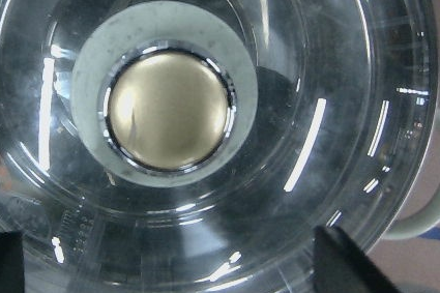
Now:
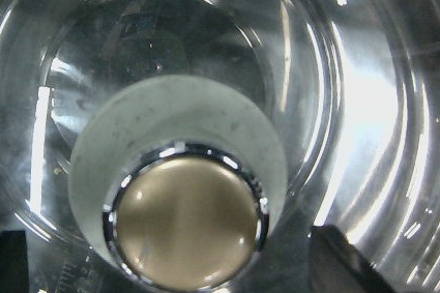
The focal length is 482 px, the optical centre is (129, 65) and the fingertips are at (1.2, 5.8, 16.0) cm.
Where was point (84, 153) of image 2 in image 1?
[83, 69]
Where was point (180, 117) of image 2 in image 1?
[164, 34]
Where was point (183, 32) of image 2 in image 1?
out of view
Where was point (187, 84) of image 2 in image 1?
[171, 7]
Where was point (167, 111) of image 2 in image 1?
[153, 30]
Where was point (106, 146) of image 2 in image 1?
[102, 62]
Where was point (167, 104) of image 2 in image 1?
[153, 24]
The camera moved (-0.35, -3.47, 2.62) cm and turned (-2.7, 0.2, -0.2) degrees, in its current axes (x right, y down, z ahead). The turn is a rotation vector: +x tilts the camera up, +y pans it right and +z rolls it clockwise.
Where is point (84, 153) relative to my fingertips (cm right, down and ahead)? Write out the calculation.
Same point in image 1: (83, 69)
Lens distortion: small
Without the rotation = (83, 69) rotated by (2.7, -0.2, 0.2) degrees = (81, 46)
Shift in y = 46 - 153 = -107 px
Pixels from centre = 46 - 65 = -19 px
Depth = (focal length × move down - pixels from centre × move ahead) / shift = (482 × (-3.47) - (-19) × 2.62) / (-107) = (-1672.54 - (-49.78)) / (-107) = -1622.76 / (-107) = 15.2 cm
Right of the camera = (x - centre x) × depth / focal length = (84 - 129) × 15.2 / 482 = -1.4 cm
Down from the camera = (y - centre y) × depth / focal length = (153 - 65) × 15.2 / 482 = 2.8 cm
From the fingertips = (right, down, depth) - fingertips = (-1.4, 2.8, 15.2) - (1.2, 5.8, 16.0) = (-2.6, -3.0, -0.8) cm
Would closing now pinch that exact spot? no
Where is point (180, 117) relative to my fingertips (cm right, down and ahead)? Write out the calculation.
Same point in image 1: (164, 34)
Lens distortion: small
Without the rotation = (164, 34) rotated by (2.7, -0.2, 0.2) degrees = (163, 11)
Shift in y = 11 - 117 = -106 px
Pixels from centre = 11 - 65 = -54 px
Depth = (focal length × move down - pixels from centre × move ahead) / shift = (482 × (-3.47) - (-54) × 2.62) / (-106) = (-1672.54 - (-141.48)) / (-106) = -1531.06 / (-106) = 14.4 cm
Right of the camera = (x - centre x) × depth / focal length = (180 - 129) × 14.4 / 482 = 1.5 cm
Down from the camera = (y - centre y) × depth / focal length = (117 - 65) × 14.4 / 482 = 1.6 cm
From the fingertips = (right, down, depth) - fingertips = (1.5, 1.6, 14.4) - (1.2, 5.8, 16.0) = (0.3, -4.2, -1.6) cm
Would closing now pinch that exact spot? no
